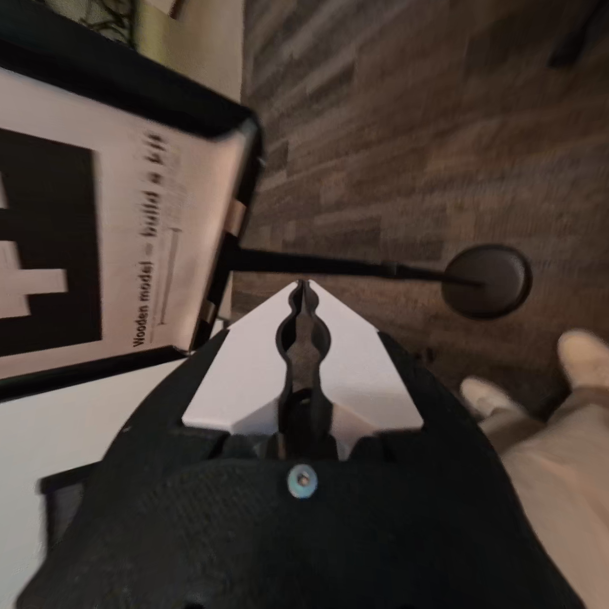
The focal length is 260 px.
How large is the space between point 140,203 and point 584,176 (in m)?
1.010

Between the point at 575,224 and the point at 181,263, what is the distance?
0.965 m

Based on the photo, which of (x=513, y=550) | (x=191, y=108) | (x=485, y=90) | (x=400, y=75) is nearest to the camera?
(x=513, y=550)

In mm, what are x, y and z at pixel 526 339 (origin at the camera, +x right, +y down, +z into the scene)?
(657, 104, 757)

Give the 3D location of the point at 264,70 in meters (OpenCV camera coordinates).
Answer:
(-0.280, -1.619, 1.770)

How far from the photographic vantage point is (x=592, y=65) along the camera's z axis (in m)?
0.651

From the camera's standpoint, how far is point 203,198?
0.177 metres

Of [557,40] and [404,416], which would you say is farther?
[557,40]

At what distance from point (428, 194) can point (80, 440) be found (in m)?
2.122

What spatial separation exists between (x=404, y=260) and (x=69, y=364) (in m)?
1.046

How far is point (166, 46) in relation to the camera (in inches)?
141.31

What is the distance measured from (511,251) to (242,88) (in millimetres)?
2257

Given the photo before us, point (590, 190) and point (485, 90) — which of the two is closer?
point (590, 190)

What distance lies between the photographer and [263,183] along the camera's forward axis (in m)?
1.801

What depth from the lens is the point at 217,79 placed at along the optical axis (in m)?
2.341

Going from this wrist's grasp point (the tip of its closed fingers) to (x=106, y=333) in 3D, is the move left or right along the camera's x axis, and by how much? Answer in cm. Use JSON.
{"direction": "left", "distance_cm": 16.3}

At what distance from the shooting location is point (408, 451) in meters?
0.059

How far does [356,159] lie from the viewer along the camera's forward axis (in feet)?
3.957

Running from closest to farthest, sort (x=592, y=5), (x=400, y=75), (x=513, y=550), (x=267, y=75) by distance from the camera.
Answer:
(x=513, y=550), (x=592, y=5), (x=400, y=75), (x=267, y=75)

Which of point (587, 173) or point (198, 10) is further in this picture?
point (198, 10)

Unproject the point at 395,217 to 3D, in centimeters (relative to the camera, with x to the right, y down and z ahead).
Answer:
(38.0, -36.4, 106.4)

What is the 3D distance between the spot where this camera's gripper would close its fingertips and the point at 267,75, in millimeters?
2218

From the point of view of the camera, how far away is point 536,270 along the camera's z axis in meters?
0.739

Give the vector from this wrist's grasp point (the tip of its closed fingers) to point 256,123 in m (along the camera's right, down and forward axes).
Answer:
(-0.030, -0.100, 0.009)

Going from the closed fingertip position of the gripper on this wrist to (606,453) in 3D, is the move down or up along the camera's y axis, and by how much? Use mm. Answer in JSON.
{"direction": "down", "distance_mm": 219}

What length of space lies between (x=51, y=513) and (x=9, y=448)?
115.7 centimetres

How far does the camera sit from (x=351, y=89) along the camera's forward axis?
1216 millimetres
